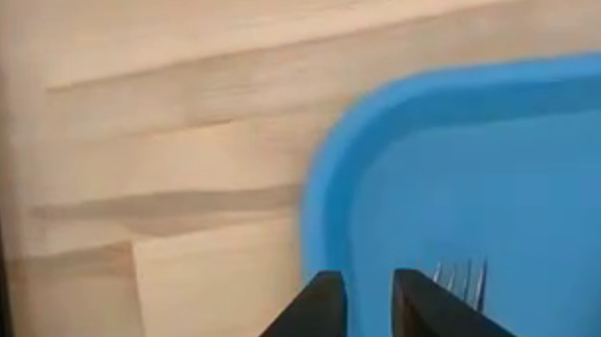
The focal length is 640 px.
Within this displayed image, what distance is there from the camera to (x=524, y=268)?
29.5cm

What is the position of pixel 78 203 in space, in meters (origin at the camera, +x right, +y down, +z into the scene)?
(-0.102, 0.016, 0.292)

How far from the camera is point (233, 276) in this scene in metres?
0.290

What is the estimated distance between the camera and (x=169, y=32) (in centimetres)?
30.3

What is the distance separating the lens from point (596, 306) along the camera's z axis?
0.293m

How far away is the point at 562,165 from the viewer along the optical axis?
11.86 inches

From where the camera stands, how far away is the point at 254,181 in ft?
0.971

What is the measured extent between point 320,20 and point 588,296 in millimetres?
179

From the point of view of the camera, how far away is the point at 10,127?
0.970ft

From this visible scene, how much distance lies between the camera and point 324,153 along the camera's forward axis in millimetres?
281

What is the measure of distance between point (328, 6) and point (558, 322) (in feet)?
0.596

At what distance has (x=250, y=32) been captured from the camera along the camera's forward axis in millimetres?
305

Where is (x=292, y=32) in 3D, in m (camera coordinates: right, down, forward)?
(-0.004, -0.064, 0.305)

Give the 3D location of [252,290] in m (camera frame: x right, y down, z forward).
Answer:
(-0.022, 0.055, 0.290)

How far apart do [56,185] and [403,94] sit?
0.162 meters

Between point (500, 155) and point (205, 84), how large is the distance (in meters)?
0.142

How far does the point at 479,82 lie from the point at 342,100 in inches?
2.45

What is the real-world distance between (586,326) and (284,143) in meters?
0.162
